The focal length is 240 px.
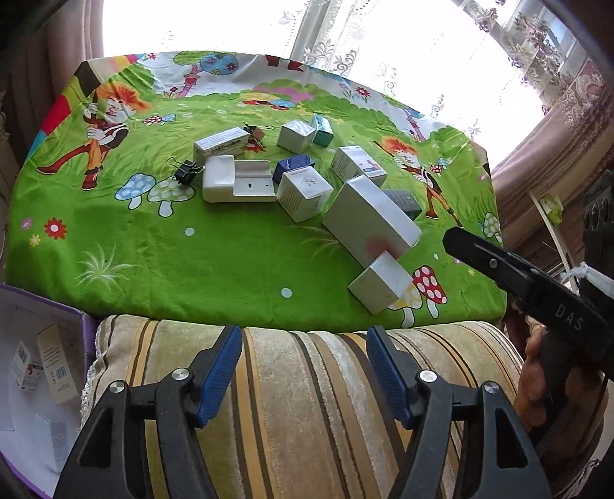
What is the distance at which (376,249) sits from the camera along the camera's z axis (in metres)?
0.23

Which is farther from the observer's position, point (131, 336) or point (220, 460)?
point (131, 336)

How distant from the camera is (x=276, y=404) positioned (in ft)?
0.38

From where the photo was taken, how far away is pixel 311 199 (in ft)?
0.75

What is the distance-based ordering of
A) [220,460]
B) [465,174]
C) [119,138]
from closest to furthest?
[220,460] → [119,138] → [465,174]

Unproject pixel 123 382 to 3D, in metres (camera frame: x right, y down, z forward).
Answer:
(-0.066, 0.044, 0.061)

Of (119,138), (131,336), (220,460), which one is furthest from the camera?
(119,138)

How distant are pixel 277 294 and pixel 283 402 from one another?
109 mm

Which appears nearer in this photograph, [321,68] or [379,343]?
[379,343]

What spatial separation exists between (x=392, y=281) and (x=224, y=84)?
54.9cm

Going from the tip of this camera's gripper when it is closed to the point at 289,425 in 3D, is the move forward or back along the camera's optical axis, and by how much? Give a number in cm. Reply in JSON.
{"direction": "back", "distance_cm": 2.3}

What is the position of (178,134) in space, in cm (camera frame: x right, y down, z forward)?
(-18.8, -19.7, 28.3)

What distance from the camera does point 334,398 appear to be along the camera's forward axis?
4.95 inches

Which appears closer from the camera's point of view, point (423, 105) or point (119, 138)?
point (119, 138)

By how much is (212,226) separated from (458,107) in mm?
884

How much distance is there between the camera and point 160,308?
0.17 meters

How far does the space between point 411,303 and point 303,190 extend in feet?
0.58

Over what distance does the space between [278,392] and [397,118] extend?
2.240ft

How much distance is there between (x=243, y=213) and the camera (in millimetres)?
243

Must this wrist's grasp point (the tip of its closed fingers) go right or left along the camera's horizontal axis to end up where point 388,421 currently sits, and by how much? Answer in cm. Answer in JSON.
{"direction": "right", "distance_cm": 5.4}

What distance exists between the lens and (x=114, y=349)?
0.424 feet

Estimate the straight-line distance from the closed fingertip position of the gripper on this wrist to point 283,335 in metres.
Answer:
0.04

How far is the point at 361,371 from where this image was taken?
0.14m

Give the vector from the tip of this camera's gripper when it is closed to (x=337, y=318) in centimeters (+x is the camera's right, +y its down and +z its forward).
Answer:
(3.3, 1.6, 8.8)

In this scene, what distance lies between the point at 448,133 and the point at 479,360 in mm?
577

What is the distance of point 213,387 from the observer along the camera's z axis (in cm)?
7.4

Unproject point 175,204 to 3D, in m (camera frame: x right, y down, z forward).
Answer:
(-0.138, -0.065, 0.224)
